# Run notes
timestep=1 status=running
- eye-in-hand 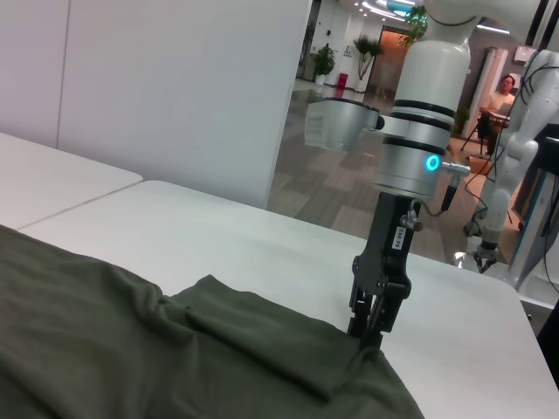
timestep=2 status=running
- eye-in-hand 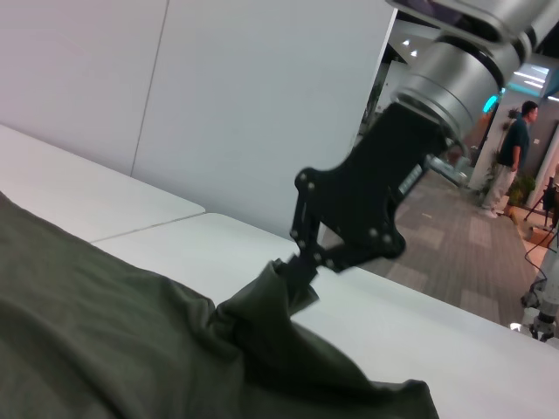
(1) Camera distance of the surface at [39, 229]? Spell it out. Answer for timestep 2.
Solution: Twenty-five inches.
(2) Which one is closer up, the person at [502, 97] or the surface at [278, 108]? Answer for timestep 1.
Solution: The surface at [278, 108].
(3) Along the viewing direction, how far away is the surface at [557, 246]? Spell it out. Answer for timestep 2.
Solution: Seventy-three inches.
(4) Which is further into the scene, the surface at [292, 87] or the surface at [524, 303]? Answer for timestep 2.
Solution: The surface at [524, 303].
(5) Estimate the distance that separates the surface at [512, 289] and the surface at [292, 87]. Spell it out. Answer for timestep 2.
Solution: One hundred twenty-one inches.
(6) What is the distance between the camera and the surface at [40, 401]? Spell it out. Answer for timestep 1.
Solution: Fourteen inches.
